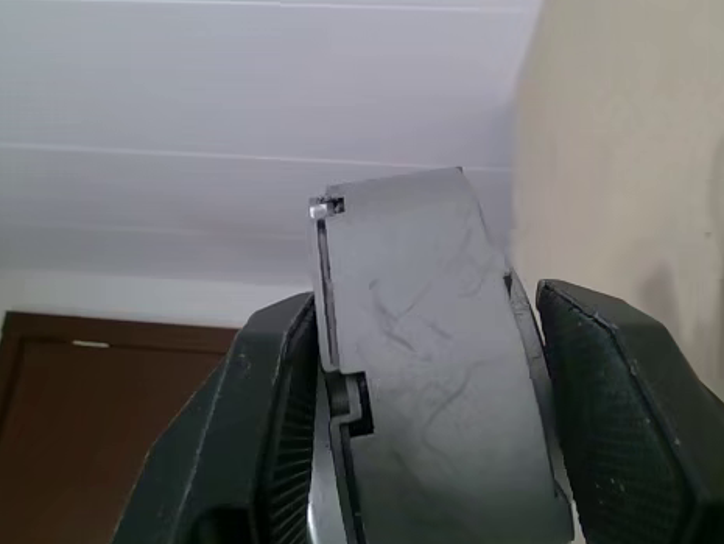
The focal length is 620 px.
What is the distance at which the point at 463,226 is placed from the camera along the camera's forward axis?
0.097m

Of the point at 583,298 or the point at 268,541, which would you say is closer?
the point at 268,541

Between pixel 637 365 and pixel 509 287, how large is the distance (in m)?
0.027

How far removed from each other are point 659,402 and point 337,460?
0.040 metres

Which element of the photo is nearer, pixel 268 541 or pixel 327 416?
pixel 268 541

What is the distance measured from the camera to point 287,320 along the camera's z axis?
8.7 cm

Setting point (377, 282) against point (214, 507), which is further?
point (377, 282)

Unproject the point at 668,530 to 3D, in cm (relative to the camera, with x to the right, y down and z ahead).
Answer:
(3.1, 2.6, 6.1)

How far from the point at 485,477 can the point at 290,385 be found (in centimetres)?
2.8

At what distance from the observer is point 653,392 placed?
65mm

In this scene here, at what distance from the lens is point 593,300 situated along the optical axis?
8.8 centimetres

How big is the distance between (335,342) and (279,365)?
1.5 cm

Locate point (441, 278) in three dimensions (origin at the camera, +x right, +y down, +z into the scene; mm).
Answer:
(12, 1, 91)

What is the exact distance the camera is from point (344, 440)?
82 mm

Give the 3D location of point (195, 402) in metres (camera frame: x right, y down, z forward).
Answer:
(-0.019, 0.015, 0.072)

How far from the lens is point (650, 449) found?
63 millimetres

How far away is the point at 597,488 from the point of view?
0.242 feet

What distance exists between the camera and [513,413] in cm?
8.0

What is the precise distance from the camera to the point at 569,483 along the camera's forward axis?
0.083 meters

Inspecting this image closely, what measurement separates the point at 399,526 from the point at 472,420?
0.016 meters
